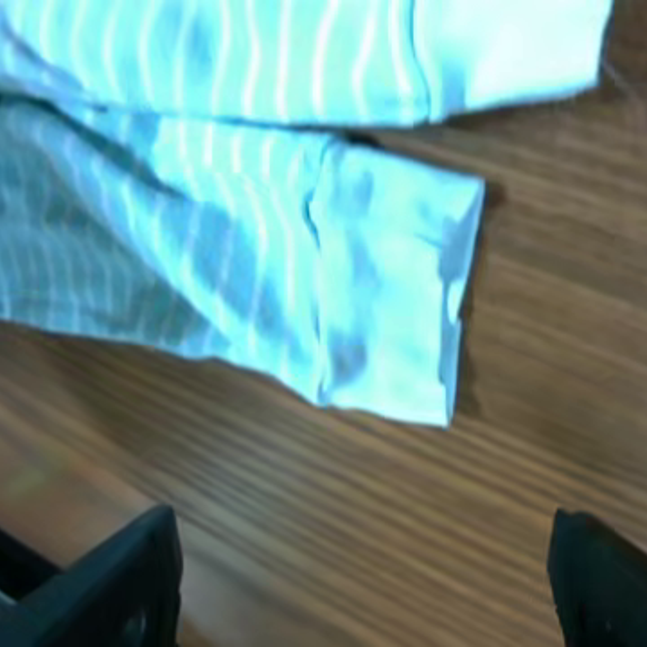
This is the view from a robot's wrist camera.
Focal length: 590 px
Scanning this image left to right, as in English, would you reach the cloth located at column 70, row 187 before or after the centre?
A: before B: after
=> A: before
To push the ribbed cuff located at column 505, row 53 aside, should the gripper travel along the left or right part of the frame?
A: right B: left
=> A: right
